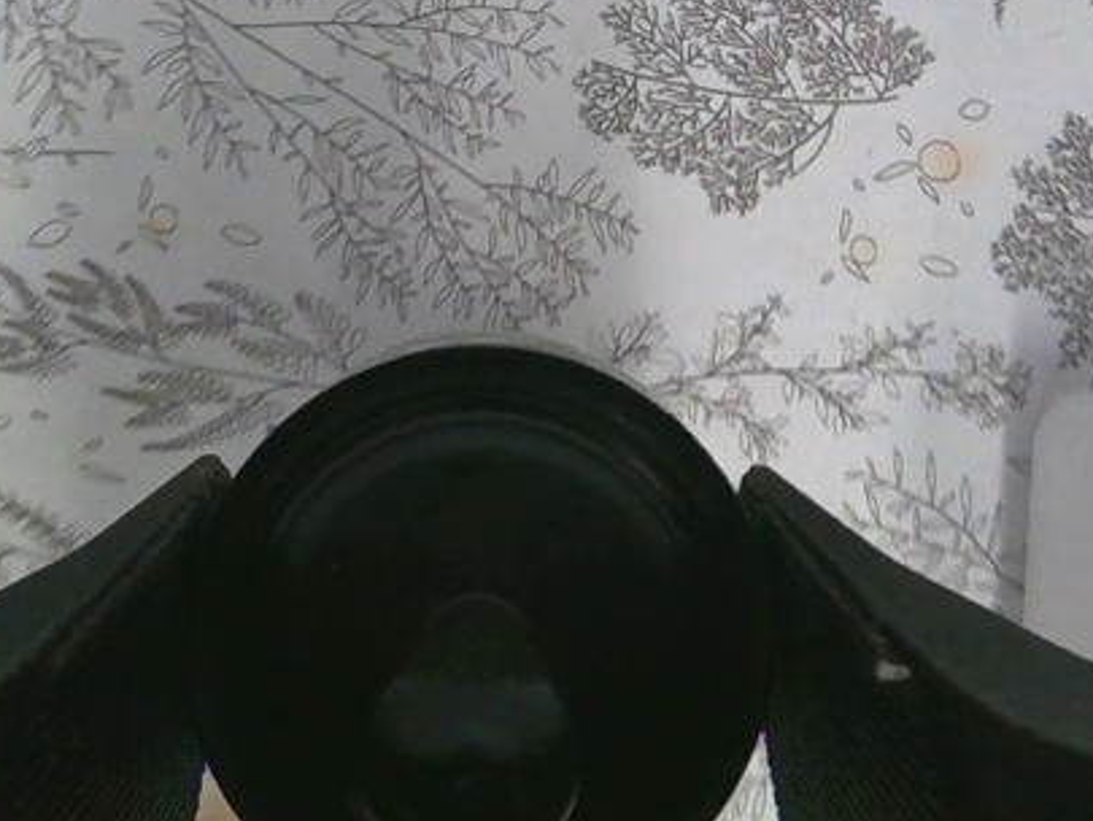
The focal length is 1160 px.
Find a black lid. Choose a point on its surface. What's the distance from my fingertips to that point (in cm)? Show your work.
Where the fingertips would meet: at (493, 486), depth ≈ 14.9 cm
Black lid: at (484, 665), depth ≈ 11.2 cm
Forward = object depth - fingertip depth = 11.2 - 14.9 = -3.7 cm
Right of the fingertips ≈ 0.0 cm
Down from the fingertips ≈ 1.3 cm
Distance = √(forward² + right² + down²) = √((-3.7)² + 0.0² + 1.3²) = 3.9 cm
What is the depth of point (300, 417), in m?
0.121
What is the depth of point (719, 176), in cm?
24.5
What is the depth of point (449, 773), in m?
0.111
